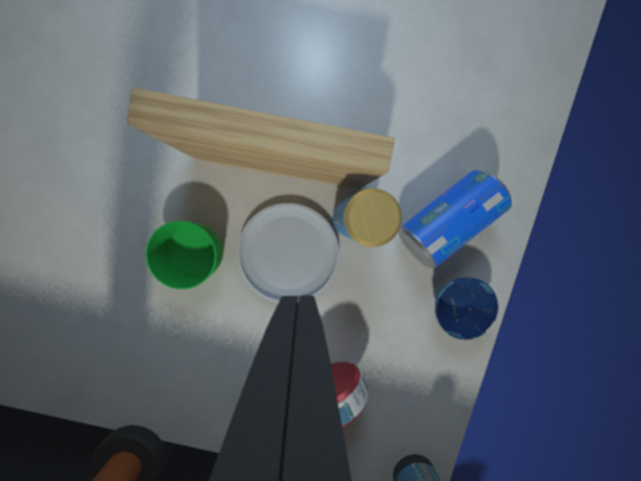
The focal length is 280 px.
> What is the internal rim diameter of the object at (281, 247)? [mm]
128
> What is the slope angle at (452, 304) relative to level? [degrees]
0
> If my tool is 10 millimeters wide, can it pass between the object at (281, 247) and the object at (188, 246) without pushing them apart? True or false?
true
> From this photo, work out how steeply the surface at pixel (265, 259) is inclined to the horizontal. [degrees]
0
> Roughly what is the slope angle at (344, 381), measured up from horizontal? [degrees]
90
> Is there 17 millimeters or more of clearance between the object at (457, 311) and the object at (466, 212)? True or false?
true
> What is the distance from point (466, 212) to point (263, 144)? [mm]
237
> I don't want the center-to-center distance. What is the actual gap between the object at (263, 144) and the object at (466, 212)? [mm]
69
